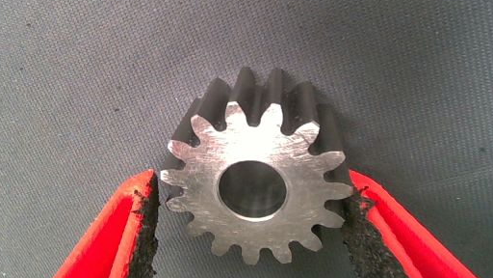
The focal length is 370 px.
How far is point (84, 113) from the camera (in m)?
0.110
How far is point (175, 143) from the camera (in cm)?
8.1
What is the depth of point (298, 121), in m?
0.079
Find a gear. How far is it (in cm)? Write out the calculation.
Pixel: (252, 181)
Edge pixels: (214, 81), (289, 260)
Apparent span = √((289 - 214)² + (260 - 81)²) = 194 px
Actual span ≈ 4.7 cm
Depth = focal length × actual span / apparent span = 370 × 4.7 / 194 = 9.0 cm
